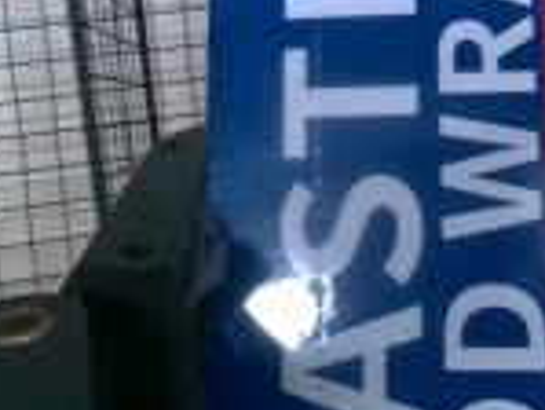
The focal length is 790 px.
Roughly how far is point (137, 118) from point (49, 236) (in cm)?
5.8

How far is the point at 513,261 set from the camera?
0.262 ft

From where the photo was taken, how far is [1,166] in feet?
1.05

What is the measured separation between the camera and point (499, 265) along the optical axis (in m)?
0.08

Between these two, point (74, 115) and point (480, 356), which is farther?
point (74, 115)

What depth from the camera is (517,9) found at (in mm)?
82

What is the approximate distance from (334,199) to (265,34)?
20mm

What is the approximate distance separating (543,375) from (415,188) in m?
0.02

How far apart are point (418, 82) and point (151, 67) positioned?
248mm

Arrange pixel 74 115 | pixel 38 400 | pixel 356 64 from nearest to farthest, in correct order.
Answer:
pixel 38 400 → pixel 356 64 → pixel 74 115

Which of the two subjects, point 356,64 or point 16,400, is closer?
point 16,400

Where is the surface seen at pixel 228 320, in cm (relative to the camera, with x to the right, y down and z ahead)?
(-0.4, 1.2, 8.5)

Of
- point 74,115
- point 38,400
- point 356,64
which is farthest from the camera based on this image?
point 74,115

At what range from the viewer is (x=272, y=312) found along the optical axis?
84 millimetres

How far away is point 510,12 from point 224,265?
0.04m

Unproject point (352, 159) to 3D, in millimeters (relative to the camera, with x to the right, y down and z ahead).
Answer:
(9, -5, 84)

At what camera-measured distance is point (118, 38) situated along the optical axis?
0.32 m

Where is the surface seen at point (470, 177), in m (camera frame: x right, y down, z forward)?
(0.021, -0.003, 0.081)

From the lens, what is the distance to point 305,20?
86 millimetres

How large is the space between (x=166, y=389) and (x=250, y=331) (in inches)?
0.46

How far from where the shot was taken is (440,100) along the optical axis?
8.3 cm

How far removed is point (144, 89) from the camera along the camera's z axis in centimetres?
32.0
